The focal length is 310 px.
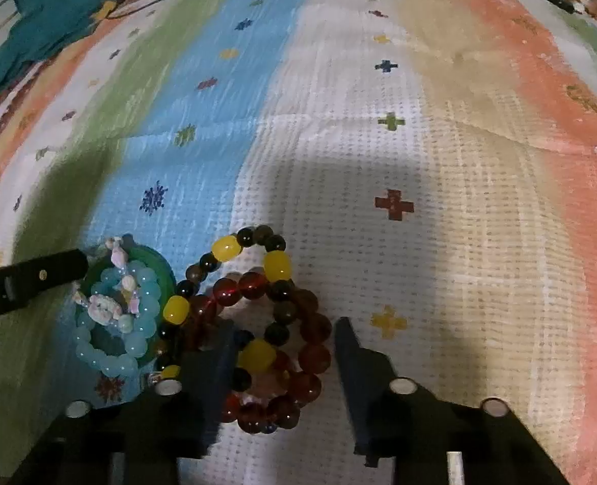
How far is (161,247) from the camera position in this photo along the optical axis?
167 mm

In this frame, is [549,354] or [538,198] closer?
[549,354]

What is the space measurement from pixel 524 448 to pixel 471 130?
0.174 metres

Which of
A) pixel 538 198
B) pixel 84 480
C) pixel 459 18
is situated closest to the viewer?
pixel 84 480

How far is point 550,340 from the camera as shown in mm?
109

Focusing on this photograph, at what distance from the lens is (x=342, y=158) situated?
168 mm

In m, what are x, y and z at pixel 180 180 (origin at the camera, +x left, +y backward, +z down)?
(0.074, -0.185, -0.040)

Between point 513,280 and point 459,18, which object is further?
point 459,18

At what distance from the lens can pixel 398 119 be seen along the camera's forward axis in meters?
0.174

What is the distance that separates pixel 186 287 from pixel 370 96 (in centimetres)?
16.2

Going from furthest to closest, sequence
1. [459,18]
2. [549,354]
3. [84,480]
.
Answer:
[459,18]
[549,354]
[84,480]

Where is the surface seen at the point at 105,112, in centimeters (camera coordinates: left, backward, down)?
(18.8, -24.6, -13.0)

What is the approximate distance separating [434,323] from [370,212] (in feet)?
0.202

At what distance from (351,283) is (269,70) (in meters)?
0.181

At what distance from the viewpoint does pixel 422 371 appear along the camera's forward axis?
0.383 ft

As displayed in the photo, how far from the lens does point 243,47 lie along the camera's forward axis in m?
0.248

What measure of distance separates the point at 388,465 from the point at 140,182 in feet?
0.712

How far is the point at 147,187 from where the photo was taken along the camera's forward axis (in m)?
0.189

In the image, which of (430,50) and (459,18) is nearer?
(430,50)

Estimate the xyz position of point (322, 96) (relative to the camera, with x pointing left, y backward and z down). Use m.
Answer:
(-0.017, -0.194, -0.098)

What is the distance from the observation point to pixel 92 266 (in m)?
0.169

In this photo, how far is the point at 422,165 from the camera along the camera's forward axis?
0.158 meters

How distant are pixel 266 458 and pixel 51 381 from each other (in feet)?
0.476
